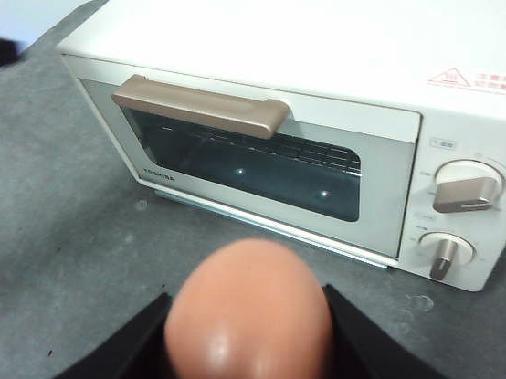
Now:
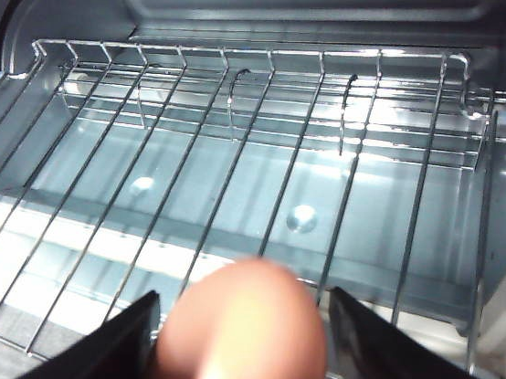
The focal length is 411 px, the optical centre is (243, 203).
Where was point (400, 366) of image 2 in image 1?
on the gripper
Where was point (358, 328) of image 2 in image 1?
on the gripper
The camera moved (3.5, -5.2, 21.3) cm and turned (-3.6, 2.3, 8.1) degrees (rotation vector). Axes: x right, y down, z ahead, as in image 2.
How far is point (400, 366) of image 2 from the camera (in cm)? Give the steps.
Match in image 1: it moves with the camera, so can't triangulate
Depth ~ 7.9 cm
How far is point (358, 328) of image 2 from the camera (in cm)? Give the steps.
Match in image 1: it moves with the camera, so can't triangulate
Depth ~ 9.6 cm
